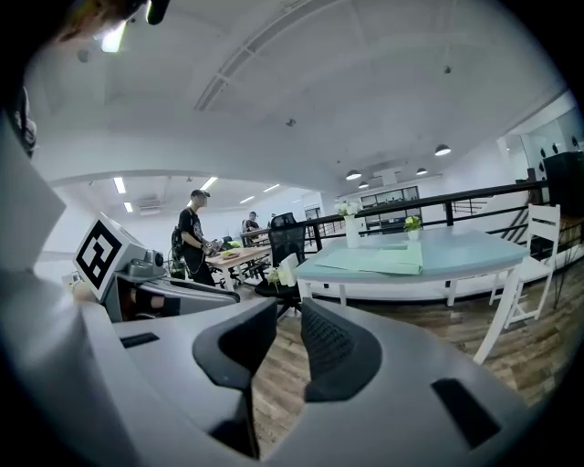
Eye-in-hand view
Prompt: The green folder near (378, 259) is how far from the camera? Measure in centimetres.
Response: The depth is 61.8 centimetres.

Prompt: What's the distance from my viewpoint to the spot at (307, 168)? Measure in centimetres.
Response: 417.2 centimetres.

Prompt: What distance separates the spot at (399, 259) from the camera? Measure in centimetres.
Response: Roughly 53.8 centimetres.

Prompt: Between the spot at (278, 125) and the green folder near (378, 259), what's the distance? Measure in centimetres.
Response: 357.7 centimetres

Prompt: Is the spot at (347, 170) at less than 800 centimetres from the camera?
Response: yes

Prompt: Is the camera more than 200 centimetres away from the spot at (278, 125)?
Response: yes

